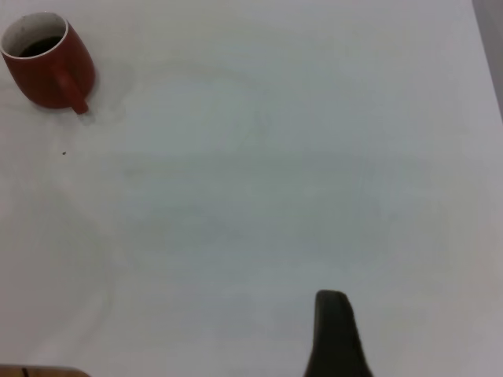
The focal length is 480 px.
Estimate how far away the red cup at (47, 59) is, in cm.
54.9
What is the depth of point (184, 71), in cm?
63.3
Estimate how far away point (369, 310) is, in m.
0.472
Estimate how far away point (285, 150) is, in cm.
56.8
